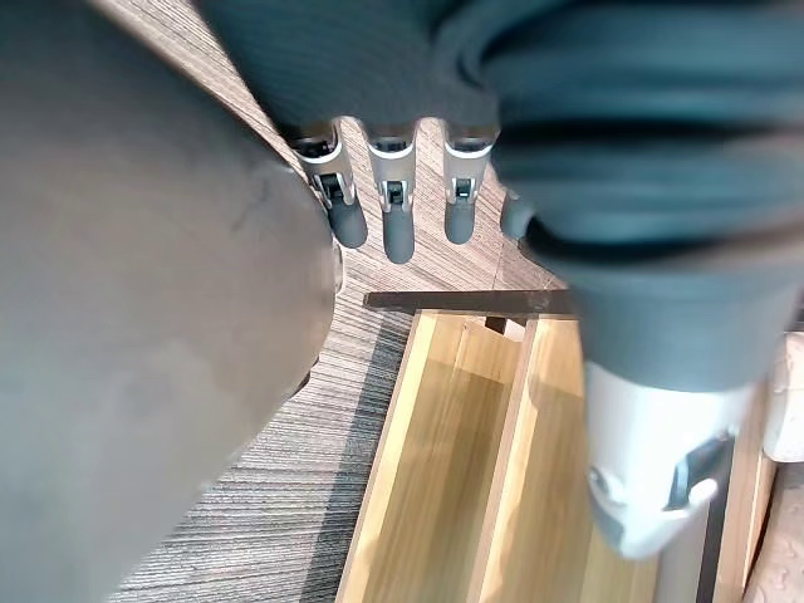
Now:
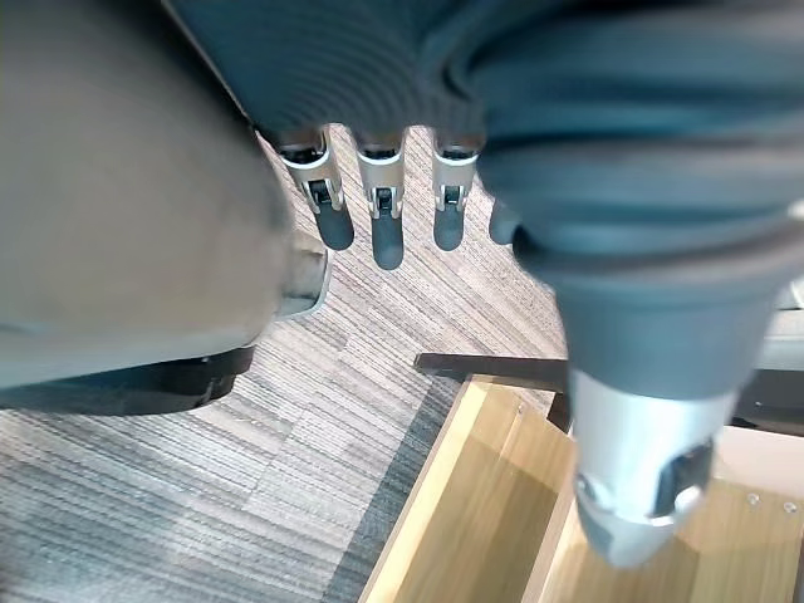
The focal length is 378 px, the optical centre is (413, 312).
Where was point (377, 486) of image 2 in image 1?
[353, 415]
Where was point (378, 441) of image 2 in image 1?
[346, 378]
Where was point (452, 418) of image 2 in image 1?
[410, 350]
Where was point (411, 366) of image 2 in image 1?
[361, 306]
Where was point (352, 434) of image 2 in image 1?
[321, 379]
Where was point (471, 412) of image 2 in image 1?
[426, 340]
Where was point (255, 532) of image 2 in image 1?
[255, 480]
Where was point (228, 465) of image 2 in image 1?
hidden
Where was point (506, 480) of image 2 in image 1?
[462, 384]
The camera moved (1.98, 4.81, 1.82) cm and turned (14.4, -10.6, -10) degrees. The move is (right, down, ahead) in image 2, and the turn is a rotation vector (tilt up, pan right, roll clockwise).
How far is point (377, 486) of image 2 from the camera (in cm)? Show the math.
Match in image 1: (353, 415)
Lens distortion: small
With the camera's turn undone = (353, 415) rotated by (-14.4, 10.6, 10) degrees = (394, 516)
Parallax in y = 516 - 486 = 30 px
Pixels from centre = 516 - 312 = 204 px
Depth = (focal length * move down - pixels from centre * move ahead) / parallax = (378 * 4.81 - 204 * 1.82) / 30 = (1818.18 - 371.28) / 30 = 1446.9 / 30 = 48.2 cm
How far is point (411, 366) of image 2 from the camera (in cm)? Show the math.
Match in image 1: (361, 306)
Lens distortion: small
With the camera's turn undone = (361, 306) rotated by (-14.4, 10.6, 10) degrees = (424, 399)
Parallax in y = 399 - 366 = 33 px
Pixels from centre = 399 - 312 = 87 px
Depth = (focal length * move down - pixels from centre * move ahead) / parallax = (378 * 4.81 - 87 * 1.82) / 33 = (1818.18 - 158.34) / 33 = 1659.84 / 33 = 50.3 cm
